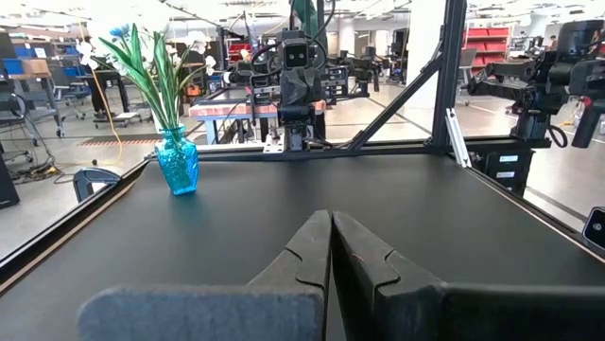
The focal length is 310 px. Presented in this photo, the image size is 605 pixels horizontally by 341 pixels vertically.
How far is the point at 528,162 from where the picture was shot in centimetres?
77.6

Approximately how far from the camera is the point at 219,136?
1935mm

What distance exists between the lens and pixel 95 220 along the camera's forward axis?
511 millimetres

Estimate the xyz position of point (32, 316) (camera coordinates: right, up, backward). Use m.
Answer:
(-0.286, -0.151, -0.320)

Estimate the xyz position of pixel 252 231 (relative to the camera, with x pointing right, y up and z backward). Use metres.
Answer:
(-0.077, -0.087, -0.457)

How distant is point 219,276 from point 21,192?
3.532 meters

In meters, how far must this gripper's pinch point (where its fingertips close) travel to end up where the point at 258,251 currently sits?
0.321

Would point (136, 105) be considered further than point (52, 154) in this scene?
Yes

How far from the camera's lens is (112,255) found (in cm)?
41.4

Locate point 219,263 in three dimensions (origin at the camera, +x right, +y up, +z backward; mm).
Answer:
(-107, -115, -388)

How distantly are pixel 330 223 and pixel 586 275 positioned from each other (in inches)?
15.97

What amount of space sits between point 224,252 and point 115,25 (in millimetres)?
369

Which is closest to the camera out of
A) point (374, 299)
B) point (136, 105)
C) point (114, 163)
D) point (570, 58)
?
point (374, 299)

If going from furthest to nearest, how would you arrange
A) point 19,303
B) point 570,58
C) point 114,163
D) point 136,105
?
1. point 136,105
2. point 114,163
3. point 570,58
4. point 19,303

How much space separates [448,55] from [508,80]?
1.059ft

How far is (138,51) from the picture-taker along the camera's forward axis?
464mm

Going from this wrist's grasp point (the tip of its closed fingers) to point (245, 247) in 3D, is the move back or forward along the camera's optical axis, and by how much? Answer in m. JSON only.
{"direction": "forward", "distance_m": 0.309}

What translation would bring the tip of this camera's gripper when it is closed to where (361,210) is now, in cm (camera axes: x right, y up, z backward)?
(8.3, -4.2, -39.2)

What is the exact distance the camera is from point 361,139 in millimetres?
757

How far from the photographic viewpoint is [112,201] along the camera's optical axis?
1.878 ft

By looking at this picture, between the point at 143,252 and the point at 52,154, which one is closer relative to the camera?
the point at 143,252

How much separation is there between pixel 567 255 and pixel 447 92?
459 millimetres

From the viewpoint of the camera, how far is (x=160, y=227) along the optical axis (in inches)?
18.84

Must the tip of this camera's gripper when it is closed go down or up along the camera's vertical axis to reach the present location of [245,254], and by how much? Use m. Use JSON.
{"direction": "down", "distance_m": 0.088}

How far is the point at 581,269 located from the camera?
0.347 metres

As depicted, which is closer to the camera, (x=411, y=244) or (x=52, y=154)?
(x=411, y=244)

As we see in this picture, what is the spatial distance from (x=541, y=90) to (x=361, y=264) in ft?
2.930
